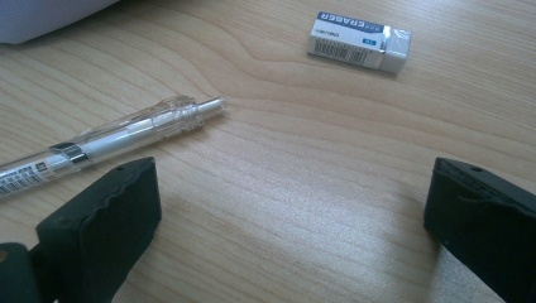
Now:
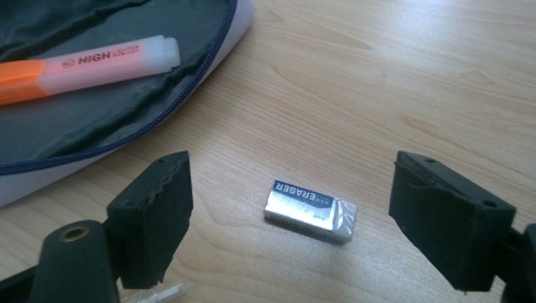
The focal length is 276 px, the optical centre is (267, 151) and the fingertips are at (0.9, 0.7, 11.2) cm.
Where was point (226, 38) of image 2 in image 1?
out of view
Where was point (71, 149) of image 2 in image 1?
out of view
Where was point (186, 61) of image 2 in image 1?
out of view
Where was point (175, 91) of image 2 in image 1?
out of view
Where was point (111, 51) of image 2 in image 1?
out of view
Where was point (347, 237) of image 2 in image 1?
[401, 59]
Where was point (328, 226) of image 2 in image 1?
[379, 49]
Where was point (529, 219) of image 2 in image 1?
out of view
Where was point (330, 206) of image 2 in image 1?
[381, 32]
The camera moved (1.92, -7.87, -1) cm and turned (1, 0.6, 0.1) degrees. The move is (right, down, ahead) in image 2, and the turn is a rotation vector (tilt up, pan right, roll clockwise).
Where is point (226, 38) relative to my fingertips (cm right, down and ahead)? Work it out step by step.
Match in image 1: out of view, so can't triangulate
Depth ~ 16.7 cm
Right of the camera = (x - centre x) * depth / focal length = (226 - 267) * 16.7 / 276 = -2.5 cm
Down from the camera = (y - centre y) * depth / focal length = (38 - 151) * 16.7 / 276 = -6.8 cm
Offset = (right, down, depth) - fingertips = (-2.5, -6.8, 16.7) - (0.9, 0.7, 11.2) = (-3.4, -7.5, 5.5) cm
Between the fingers? no
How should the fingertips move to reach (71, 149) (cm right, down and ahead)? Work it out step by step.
Match in image 1: out of view, so can't triangulate
Depth ~ 14.9 cm
Right of the camera = (x - centre x) * depth / focal length = (71 - 267) * 14.9 / 276 = -10.6 cm
Down from the camera = (y - centre y) * depth / focal length = (149 - 151) * 14.9 / 276 = -0.1 cm
Offset = (right, down, depth) - fingertips = (-10.6, -0.1, 14.9) - (0.9, 0.7, 11.2) = (-11.5, -0.8, 3.7) cm
Between the fingers? no
